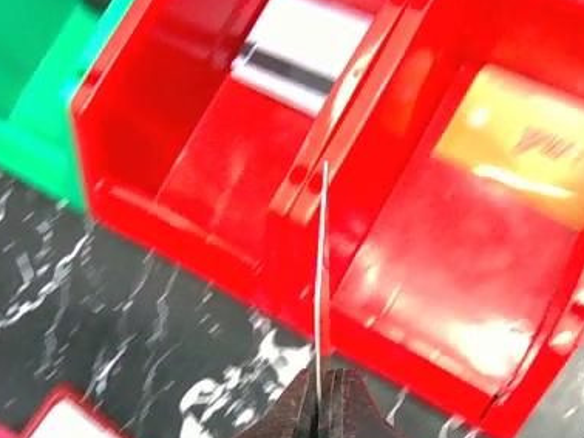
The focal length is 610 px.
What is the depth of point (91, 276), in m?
0.347
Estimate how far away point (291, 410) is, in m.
0.115
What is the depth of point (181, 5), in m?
0.293
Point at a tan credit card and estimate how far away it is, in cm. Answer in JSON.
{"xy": [526, 136], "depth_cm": 30.5}
